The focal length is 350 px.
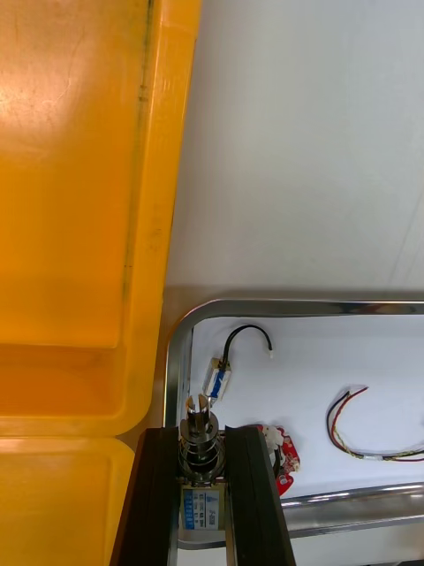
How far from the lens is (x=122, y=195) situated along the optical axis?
8.82 inches

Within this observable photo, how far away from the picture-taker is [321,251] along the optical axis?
26.4 cm

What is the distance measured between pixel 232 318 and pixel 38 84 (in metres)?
0.198

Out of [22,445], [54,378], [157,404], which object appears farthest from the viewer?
[157,404]

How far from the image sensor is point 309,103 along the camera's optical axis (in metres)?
0.225

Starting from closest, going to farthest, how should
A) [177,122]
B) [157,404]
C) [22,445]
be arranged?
[177,122] < [22,445] < [157,404]

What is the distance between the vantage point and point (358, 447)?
1.138ft

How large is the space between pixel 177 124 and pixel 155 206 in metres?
0.038

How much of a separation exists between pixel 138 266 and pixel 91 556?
33.8 centimetres

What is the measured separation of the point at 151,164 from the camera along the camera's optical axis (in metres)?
0.158

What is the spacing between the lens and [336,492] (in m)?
0.365

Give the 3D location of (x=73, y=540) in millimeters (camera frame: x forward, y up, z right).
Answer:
(328, -255, -124)

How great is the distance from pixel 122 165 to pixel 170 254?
0.220 feet

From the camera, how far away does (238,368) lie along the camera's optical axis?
28.7 cm

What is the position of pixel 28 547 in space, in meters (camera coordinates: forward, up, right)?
(0.321, -0.255, -0.163)

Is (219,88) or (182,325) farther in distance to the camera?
(182,325)

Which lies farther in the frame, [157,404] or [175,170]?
[157,404]

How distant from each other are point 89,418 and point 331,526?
0.951ft

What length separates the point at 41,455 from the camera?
0.287 metres

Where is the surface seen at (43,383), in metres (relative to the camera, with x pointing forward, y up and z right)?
(0.220, -0.069, -0.102)

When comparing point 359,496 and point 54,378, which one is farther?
point 359,496

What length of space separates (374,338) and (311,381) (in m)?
0.067

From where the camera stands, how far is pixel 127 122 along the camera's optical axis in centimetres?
21.0
